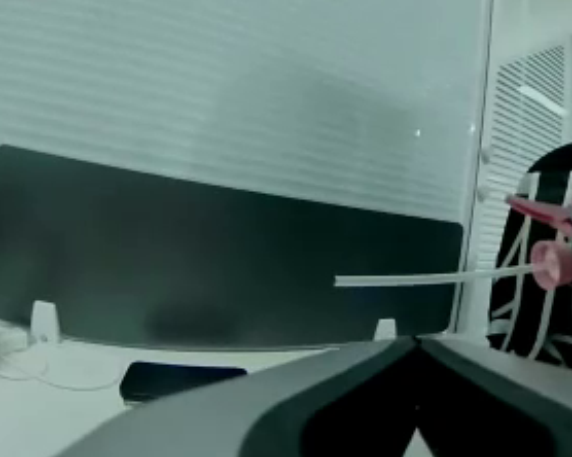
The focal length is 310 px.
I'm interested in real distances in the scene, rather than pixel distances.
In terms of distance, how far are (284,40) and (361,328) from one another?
525mm

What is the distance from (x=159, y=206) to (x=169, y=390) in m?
0.230

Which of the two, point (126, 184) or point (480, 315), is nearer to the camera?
point (126, 184)

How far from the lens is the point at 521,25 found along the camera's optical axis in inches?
23.39

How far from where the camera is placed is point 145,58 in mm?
469

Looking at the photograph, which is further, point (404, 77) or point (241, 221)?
point (404, 77)

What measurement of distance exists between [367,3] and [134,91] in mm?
455

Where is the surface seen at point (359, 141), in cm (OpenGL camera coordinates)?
(12.9, 16.3, -55.6)

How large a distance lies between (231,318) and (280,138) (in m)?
0.294

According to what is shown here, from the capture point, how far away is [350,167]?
22.02 inches

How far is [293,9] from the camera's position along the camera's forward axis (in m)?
0.497

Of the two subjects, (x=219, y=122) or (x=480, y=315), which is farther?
(x=480, y=315)

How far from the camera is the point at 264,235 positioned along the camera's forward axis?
486 millimetres

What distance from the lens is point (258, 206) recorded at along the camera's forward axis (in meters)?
0.479

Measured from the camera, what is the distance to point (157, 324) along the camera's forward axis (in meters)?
0.475

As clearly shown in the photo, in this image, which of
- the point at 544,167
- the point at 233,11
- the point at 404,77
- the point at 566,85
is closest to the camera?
the point at 544,167

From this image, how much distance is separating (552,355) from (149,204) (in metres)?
0.621

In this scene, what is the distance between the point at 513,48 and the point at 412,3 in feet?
1.134

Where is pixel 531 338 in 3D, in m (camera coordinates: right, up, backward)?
(0.352, -0.186, -0.363)

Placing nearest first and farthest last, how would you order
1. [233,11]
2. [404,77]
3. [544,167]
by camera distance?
[544,167], [233,11], [404,77]

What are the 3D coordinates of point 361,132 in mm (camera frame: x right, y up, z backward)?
(133, 179, -555)

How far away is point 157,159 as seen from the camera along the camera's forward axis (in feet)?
1.625

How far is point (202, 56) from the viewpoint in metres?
0.485
